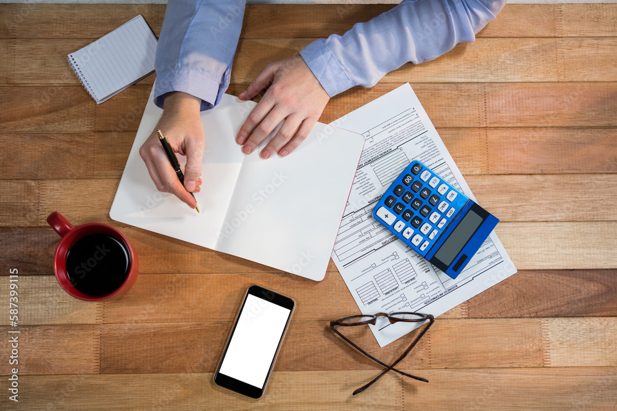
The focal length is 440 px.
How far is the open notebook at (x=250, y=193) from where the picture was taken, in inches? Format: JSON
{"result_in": 22.8}
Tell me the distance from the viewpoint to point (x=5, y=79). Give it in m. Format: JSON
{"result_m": 0.598}
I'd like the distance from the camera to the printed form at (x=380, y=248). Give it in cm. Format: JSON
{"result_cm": 58.4}
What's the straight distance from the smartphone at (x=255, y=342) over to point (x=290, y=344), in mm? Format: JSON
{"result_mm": 47}
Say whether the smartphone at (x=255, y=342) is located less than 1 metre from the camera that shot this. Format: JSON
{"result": true}
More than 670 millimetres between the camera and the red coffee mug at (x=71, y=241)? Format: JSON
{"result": false}
